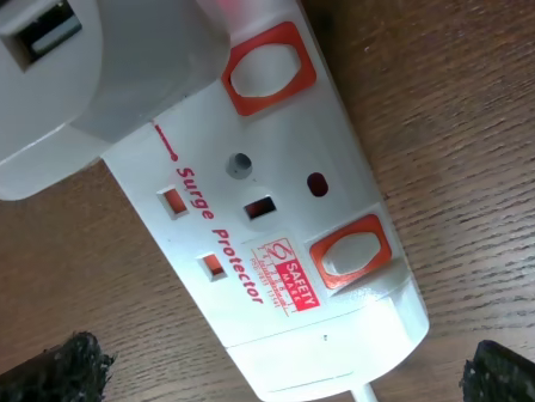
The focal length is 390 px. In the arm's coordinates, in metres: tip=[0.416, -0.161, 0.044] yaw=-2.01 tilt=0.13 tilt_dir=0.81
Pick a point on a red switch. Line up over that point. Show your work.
Red switch: at (346, 253)
Going straight down, the gripper lands at: (298, 300)
Gap right in the image ≈ 0.013 m
Gap up in the image ≈ 0.016 m
Image right, in the arm's axes = (cos(yaw), sin(yaw)) = (cos(-2.01), sin(-2.01)) = (-0.425, -0.905)
Image up, in the arm's axes = (-sin(yaw), cos(yaw)) = (0.905, -0.425)
Move = gap right · image right + gap up · image up = 0.013 · (-0.425, -0.905) + 0.016 · (0.905, -0.425) = (0.009, -0.019) m
Target = tip + move = (0.416, -0.161) + (0.009, -0.019) = (0.425, -0.180) m
Length of the move = √(0.009² + (-0.019)²) = 0.021 m
Already lined up (within 0.02 m)? 0.021 ≥ 0.02, so no
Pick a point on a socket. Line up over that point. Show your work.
Socket: at (268, 227)
Going straight down, the gripper lands at: (298, 300)
Gap right in the image ≈ -0.009 m
Gap up in the image ≈ 0.023 m
Image right, in the arm's axes = (cos(yaw), sin(yaw)) = (cos(-2.01), sin(-2.01)) = (-0.425, -0.905)
Image up, in the arm's axes = (-sin(yaw), cos(yaw)) = (0.905, -0.425)
Move = gap right · image right + gap up · image up = -0.009 · (-0.425, -0.905) + 0.023 · (0.905, -0.425) = (0.025, -0.002) m
Target = tip + move = (0.416, -0.161) + (0.025, -0.002) = (0.441, -0.163) m
Length of the move = √(0.025² + (-0.002)²) = 0.025 m
Already lined up (within 0.02 m)? 0.025 ≥ 0.02, so no
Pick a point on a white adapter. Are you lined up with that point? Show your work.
White adapter: at (42, 83)
Going straight down, the gripper lands at: (298, 300)
Gap right in the image ≈ -0.041 m
Gap up in the image ≈ 0.064 m
Image right, in the arm's axes = (cos(yaw), sin(yaw)) = (cos(-2.01), sin(-2.01)) = (-0.425, -0.905)
Image up, in the arm's axes = (-sin(yaw), cos(yaw)) = (0.905, -0.425)
Move = gap right · image right + gap up · image up = -0.041 · (-0.425, -0.905) + 0.064 · (0.905, -0.425) = (0.075, 0.010) m
Target = tip + move = (0.416, -0.161) + (0.075, 0.010) = (0.491, -0.151) m
Length of the move = √(0.075² + 0.010²) = 0.076 m
Lined up (within 0.02 m)? 0.076 ≥ 0.02, so no
